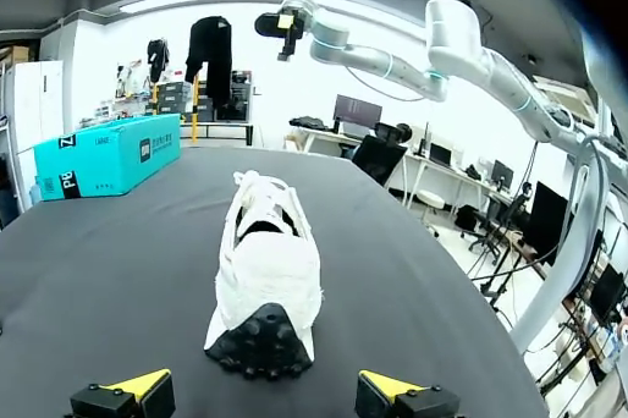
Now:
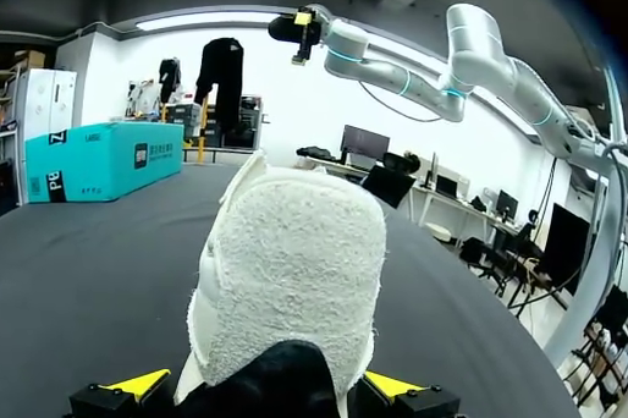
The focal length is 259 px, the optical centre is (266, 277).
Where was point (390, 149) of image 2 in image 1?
[382, 119]
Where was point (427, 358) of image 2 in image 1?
[378, 314]
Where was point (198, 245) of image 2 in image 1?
[209, 236]
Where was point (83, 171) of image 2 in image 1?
[95, 170]
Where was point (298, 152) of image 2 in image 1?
[291, 122]
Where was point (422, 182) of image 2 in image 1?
[415, 150]
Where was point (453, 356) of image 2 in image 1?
[402, 314]
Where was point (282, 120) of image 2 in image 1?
[274, 92]
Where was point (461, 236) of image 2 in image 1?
[456, 203]
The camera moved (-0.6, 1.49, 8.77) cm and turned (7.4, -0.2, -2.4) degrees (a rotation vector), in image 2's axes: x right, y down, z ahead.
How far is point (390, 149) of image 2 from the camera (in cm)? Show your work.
Match in image 1: (382, 119)
Lens distortion: too large to triangulate
Estimated depth: about 276.4 cm
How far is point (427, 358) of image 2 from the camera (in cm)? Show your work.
Match in image 1: (378, 314)
Lens distortion: too large to triangulate
Estimated depth: about 17.1 cm
